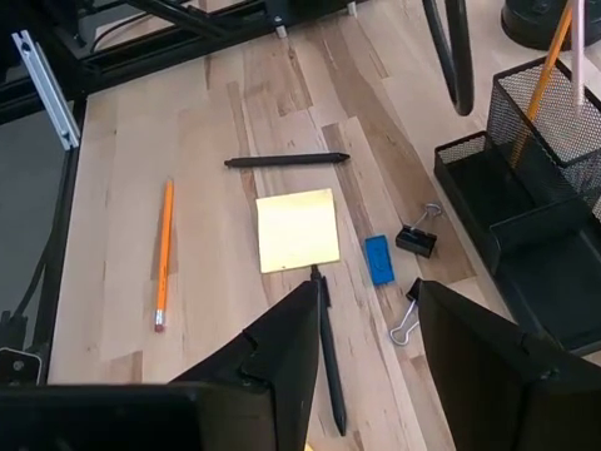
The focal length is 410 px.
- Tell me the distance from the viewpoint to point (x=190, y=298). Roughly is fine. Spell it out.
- sixteen inches
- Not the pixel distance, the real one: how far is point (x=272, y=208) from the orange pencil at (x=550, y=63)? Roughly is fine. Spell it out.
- eleven inches
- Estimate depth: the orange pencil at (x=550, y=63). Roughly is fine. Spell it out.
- twelve inches
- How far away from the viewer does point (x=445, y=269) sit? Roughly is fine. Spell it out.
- fourteen inches
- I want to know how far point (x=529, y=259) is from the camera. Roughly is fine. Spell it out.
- thirteen inches
